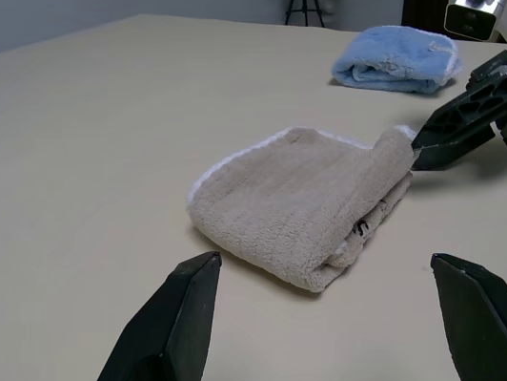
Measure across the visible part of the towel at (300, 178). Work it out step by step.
Physical size ≈ 12.0 cm
Opposite edges: (256, 145), (373, 232)
Apparent size = √((373 − 256)² + (232 − 145)²) = 146 px
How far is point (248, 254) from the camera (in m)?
0.254
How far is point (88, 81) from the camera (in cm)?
64.5
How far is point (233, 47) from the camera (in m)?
0.753
